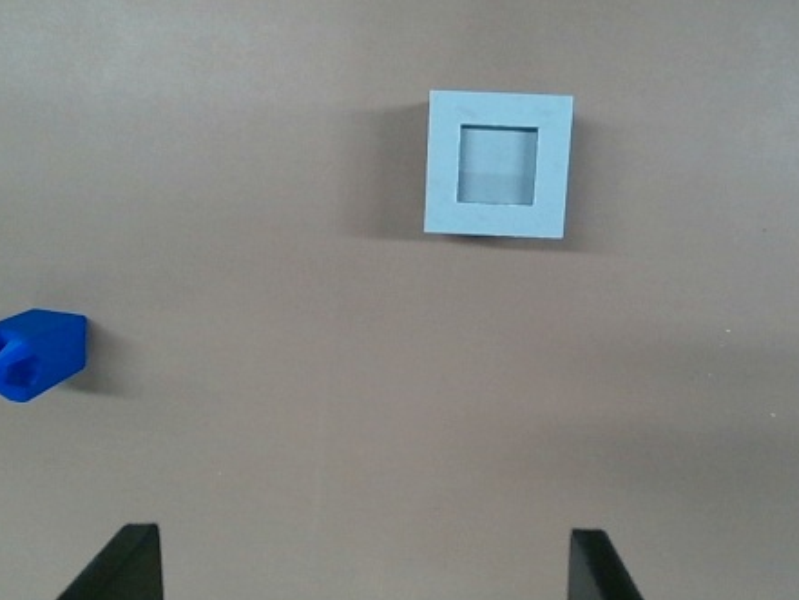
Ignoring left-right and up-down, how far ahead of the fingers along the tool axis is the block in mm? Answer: 319 mm
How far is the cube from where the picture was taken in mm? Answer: 459 mm
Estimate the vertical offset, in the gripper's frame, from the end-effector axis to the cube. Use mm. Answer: up by 93 mm
